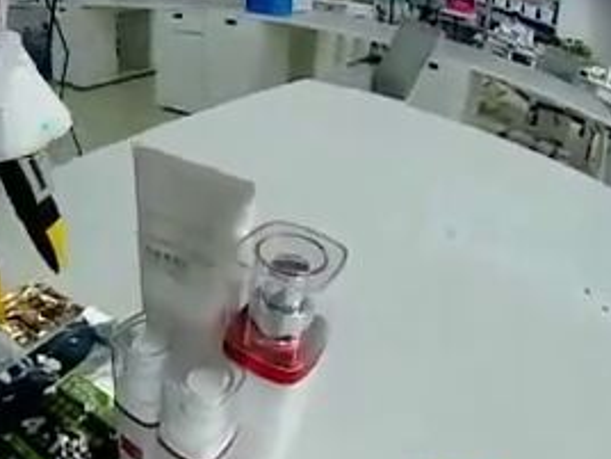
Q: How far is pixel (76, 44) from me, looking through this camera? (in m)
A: Maybe 3.075 m.
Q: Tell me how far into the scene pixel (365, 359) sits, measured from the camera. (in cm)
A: Approximately 36.5 cm.
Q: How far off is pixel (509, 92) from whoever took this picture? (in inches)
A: Around 154.5 in.
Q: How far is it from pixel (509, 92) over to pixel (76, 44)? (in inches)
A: 141.7 in or so.
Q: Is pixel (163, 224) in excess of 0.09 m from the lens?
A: yes
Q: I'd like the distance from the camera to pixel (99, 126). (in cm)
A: 274.6 cm from the camera.
